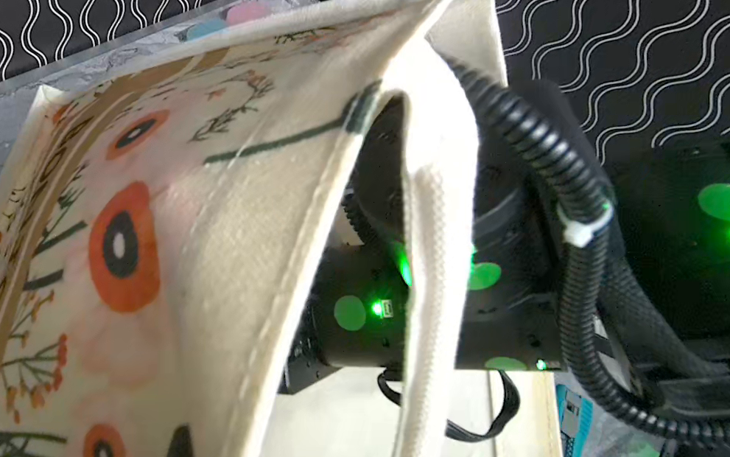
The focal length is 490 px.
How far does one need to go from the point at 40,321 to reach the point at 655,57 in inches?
27.79

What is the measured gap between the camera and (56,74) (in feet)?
1.673

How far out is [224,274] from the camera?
9.4 cm

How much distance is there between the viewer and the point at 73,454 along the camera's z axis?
101 mm

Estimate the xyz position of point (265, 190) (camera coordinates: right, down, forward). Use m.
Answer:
(-0.021, -0.007, 0.100)

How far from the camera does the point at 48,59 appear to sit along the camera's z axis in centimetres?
53.7

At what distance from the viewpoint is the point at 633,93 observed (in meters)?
0.693

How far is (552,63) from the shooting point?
724mm

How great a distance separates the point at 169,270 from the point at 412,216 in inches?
2.09

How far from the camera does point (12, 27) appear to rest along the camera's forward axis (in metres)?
0.471

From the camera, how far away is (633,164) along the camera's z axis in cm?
20.1

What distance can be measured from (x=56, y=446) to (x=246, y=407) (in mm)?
60

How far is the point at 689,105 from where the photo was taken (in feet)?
2.194

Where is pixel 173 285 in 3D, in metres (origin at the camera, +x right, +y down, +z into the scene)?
(-0.041, 0.012, 0.100)

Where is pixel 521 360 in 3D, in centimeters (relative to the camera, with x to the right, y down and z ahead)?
(5.6, 4.7, 22.4)

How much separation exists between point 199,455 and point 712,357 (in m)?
0.179
